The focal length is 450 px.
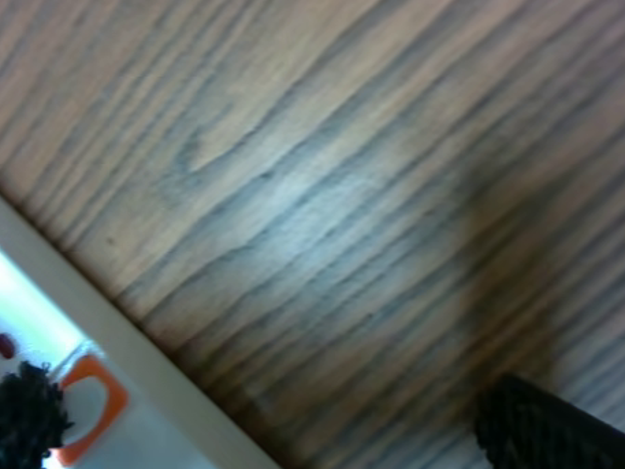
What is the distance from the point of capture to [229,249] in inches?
4.52

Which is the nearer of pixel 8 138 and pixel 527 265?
pixel 527 265

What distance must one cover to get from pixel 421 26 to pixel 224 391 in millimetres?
103

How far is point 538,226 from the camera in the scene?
0.101 meters

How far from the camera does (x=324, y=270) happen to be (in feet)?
0.362

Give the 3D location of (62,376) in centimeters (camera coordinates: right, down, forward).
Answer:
(-5.9, 3.3, 10.0)

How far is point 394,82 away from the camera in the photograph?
0.344ft

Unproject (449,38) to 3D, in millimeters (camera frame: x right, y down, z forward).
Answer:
(31, -44, 102)

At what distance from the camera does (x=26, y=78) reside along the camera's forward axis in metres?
0.124

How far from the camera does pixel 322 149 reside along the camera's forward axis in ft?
0.357

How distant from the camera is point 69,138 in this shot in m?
0.122

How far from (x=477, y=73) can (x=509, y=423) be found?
0.074m

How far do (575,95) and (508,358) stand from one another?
5.9 centimetres

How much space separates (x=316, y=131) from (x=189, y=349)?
0.067m

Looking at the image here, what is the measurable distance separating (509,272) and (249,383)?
6.9 cm

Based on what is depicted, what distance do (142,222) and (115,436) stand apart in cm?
5.4

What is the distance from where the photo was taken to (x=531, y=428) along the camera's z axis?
0.275ft

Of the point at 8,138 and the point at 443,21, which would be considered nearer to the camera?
the point at 443,21

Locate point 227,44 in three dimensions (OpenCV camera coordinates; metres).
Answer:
(-0.022, -0.049, 0.112)

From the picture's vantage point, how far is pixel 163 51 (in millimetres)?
116
